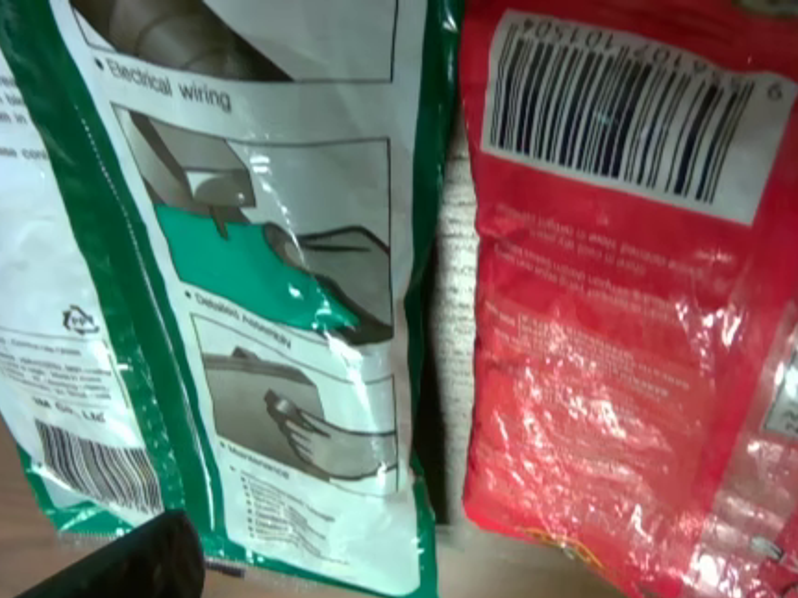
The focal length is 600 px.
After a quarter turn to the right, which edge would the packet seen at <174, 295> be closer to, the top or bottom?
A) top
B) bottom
A) top

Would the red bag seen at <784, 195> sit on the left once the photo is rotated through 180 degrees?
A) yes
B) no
A) yes

